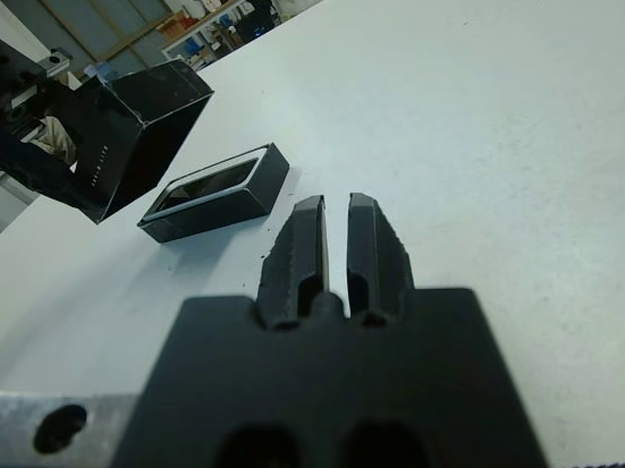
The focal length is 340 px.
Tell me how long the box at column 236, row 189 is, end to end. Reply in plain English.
At its longest, the box at column 236, row 189 measures roughly 0.113 metres.

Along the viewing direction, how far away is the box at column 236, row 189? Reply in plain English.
Relative to the camera, the box at column 236, row 189 sits at a depth of 0.194 metres.

